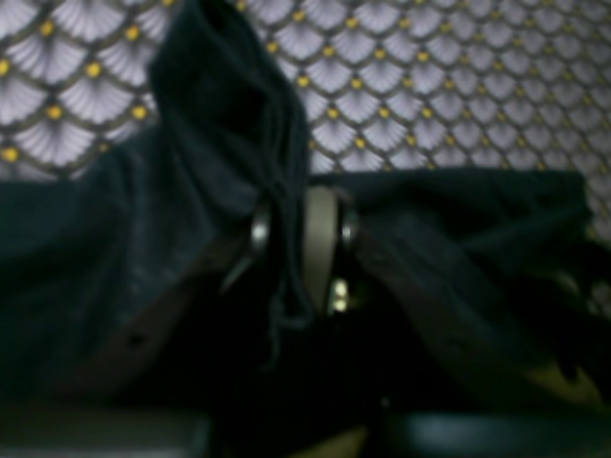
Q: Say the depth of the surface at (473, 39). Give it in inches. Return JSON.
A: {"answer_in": 10.4}
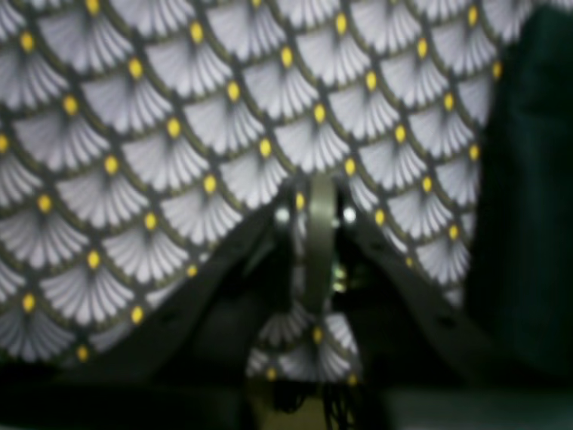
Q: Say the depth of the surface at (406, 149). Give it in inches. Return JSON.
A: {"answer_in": 5.7}
